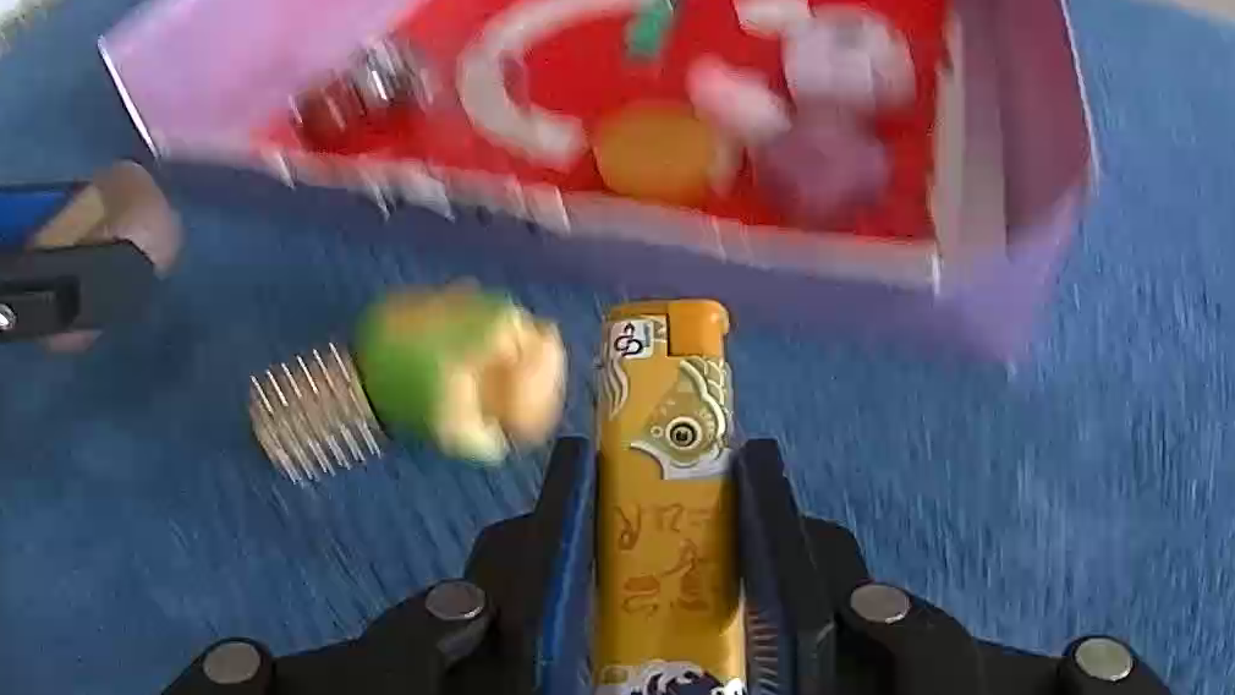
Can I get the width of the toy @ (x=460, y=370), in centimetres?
I'd estimate 3.7cm.
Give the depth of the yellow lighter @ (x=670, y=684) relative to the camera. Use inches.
3.8in from the camera.
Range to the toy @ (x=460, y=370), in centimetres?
Around 15.8cm.
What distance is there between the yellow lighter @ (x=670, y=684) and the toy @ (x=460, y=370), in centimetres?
Roughly 8.5cm in a straight line.
